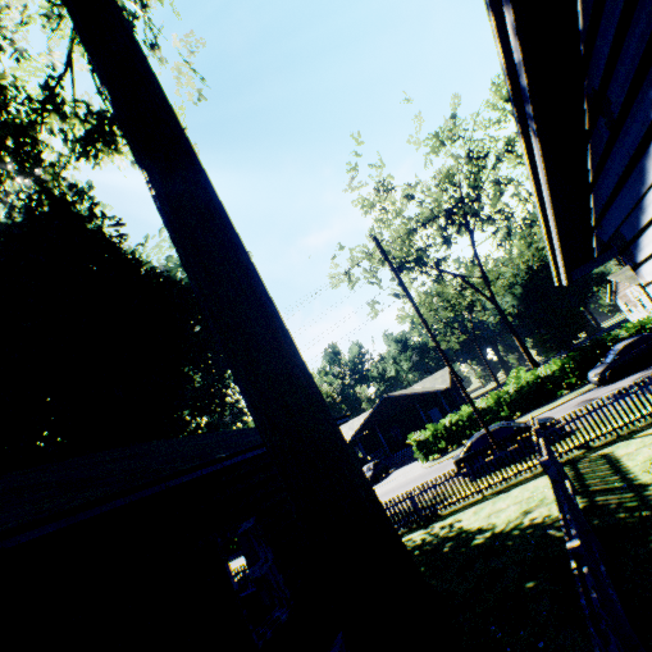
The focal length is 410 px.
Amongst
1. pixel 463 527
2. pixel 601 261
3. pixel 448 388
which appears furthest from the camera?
pixel 448 388

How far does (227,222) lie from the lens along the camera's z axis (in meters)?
5.00

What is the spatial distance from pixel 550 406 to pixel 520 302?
136 ft

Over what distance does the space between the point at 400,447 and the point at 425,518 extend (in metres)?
31.1

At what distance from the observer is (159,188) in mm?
4879

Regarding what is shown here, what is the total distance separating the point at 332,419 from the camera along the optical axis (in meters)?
4.53

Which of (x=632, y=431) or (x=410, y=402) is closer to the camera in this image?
(x=632, y=431)

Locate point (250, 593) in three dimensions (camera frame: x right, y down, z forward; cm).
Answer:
(-169, 607, 934)

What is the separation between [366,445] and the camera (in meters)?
47.4

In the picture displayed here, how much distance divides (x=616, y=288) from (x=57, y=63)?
166ft

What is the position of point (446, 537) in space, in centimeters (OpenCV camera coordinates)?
(378, 662, 1243)

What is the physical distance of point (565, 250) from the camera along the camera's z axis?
17.2 ft

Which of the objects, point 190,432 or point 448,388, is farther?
point 448,388

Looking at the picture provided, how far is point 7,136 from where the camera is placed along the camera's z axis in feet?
41.0

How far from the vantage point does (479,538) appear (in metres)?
10.9

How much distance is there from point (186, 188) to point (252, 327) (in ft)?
5.96

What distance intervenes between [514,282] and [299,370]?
67926 millimetres

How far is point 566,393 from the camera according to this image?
26546 millimetres

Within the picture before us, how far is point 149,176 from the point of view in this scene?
4981 millimetres

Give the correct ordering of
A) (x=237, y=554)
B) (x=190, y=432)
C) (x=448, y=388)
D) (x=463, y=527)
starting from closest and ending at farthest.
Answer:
1. (x=463, y=527)
2. (x=190, y=432)
3. (x=237, y=554)
4. (x=448, y=388)

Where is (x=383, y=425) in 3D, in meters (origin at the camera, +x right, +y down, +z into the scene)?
(6.73, 11.59, 46.71)

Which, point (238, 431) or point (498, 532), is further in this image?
point (498, 532)

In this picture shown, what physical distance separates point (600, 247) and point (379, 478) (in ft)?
118
